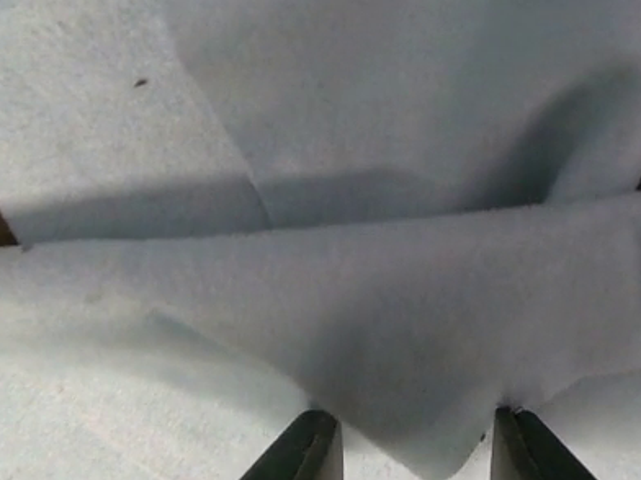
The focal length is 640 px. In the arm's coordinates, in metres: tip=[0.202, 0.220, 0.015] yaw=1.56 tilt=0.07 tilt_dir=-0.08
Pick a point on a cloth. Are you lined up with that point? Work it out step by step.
Cloth: pixel (322, 88)
Where the gripper would land: (416, 448)
Offset right in the image ≈ -0.011 m
Offset up in the image ≈ 0.054 m
Image right, in the arm's axes = (cos(yaw), sin(yaw)) = (cos(1.56), sin(1.56)) = (0.011, 1.000)
Image up, in the arm's axes = (-sin(yaw), cos(yaw)) = (-1.000, 0.011)
Move = offset right × image right + offset up × image up = -0.011 × (0.011, 1.000) + 0.054 × (-1.000, 0.011) = (-0.054, -0.010) m
Goal = tip + move = (0.202, 0.220) + (-0.054, -0.010) = (0.148, 0.210) m
Length of the move = √((-0.054)² + (-0.010)²) = 0.055 m
Lined up (within 0.02 m)? 0.055 ≥ 0.02, so no
